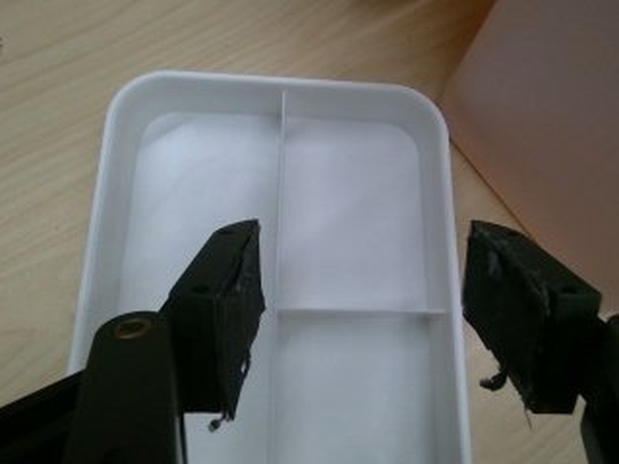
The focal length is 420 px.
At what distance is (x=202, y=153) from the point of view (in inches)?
8.60

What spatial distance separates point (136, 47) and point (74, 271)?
4.93 inches

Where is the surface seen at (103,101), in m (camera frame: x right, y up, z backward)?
(-0.108, 0.068, -0.223)

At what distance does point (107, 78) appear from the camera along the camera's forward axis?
226 millimetres

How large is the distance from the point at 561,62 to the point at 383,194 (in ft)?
0.324

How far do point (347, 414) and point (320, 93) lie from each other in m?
0.156

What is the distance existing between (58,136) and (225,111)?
84 mm

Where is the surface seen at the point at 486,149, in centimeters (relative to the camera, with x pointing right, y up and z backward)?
(8.8, 4.1, -20.3)

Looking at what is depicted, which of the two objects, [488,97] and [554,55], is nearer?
[554,55]

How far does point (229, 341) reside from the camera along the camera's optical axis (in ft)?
0.251

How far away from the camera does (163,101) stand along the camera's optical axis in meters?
0.219

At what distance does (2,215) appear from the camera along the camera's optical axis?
20.4cm

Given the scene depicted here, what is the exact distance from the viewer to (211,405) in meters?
0.077

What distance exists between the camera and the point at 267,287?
0.203 m

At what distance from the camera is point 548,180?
17.8 centimetres

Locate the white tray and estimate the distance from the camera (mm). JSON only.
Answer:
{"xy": [113, 145], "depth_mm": 194}

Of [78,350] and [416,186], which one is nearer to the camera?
[78,350]
